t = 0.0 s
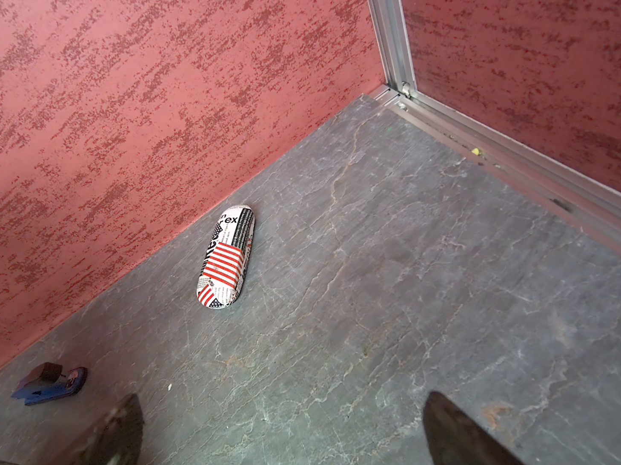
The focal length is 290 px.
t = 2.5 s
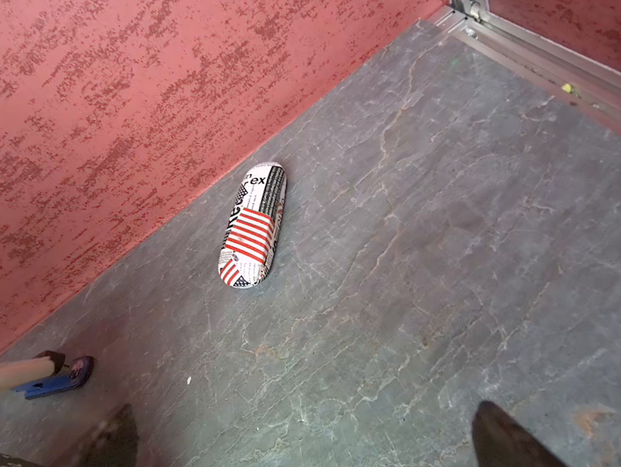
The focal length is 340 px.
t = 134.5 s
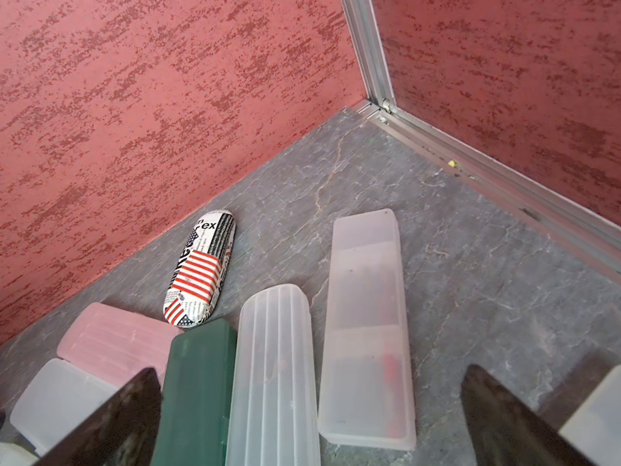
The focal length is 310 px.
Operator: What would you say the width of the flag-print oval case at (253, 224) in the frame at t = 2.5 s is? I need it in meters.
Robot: Something like 0.062 m.
